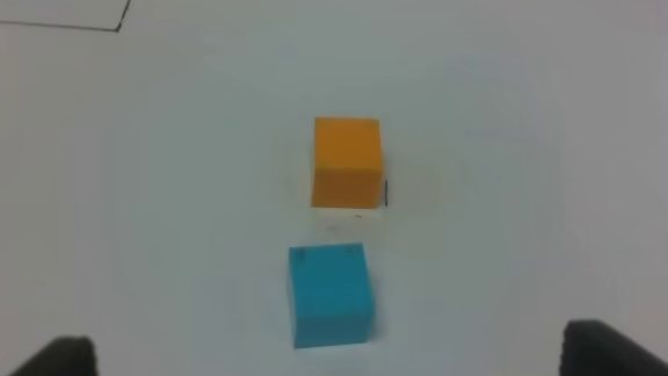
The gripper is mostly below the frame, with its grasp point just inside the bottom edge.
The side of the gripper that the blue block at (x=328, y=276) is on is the right.
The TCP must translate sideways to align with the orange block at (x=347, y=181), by 0.028 metres to the right.
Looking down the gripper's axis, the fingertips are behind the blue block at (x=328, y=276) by 0.220 metres.
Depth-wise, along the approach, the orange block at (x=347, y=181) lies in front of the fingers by 0.287 metres.
